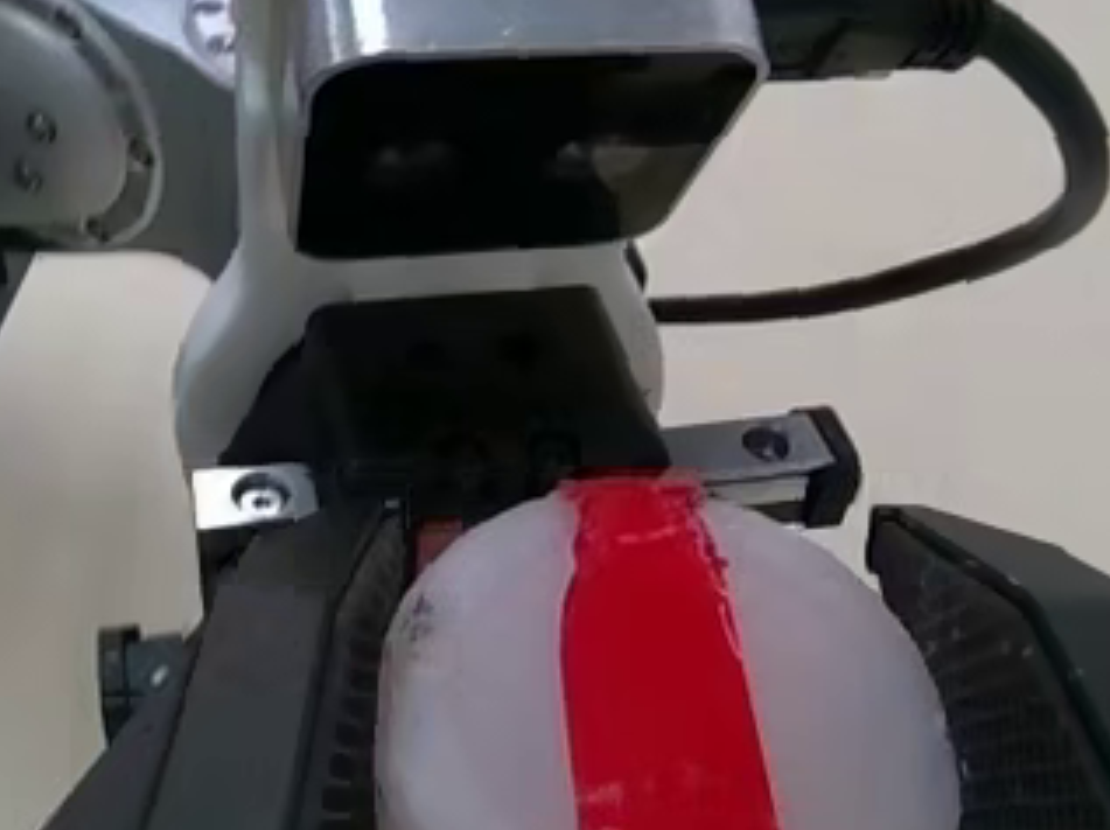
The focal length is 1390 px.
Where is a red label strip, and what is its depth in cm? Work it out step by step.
Position in the image: (663, 733)
Edge pixels: (563, 711), (743, 679)
Span in the image = √((743 − 563)² + (711 − 679)²) = 183 px
True span ≈ 1.1 cm
Distance = focal length × true span / span in the image = 1390 × 1.1 / 183 = 8.4 cm
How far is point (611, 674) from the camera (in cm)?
8.4
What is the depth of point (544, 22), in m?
0.12
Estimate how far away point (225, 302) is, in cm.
18.0
